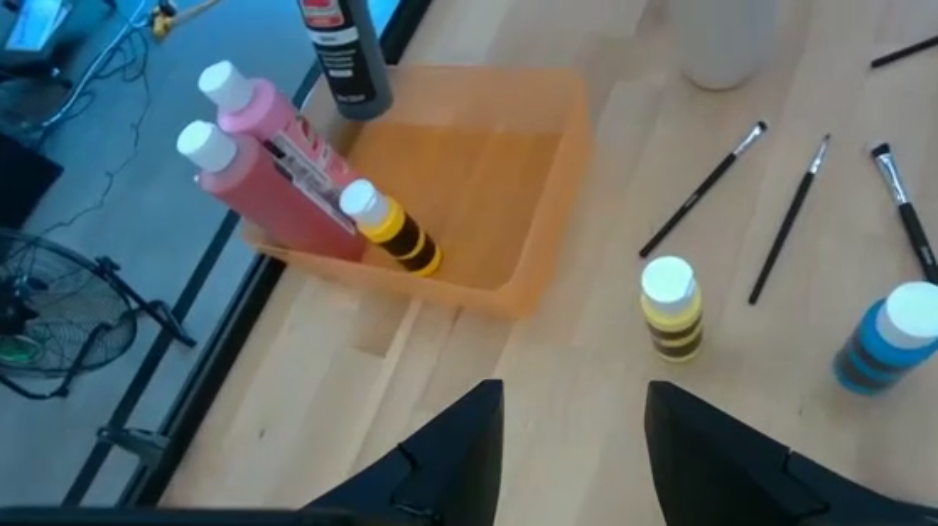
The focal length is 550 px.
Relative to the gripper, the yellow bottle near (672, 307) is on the right.
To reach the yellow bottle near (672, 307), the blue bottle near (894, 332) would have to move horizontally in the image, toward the left.
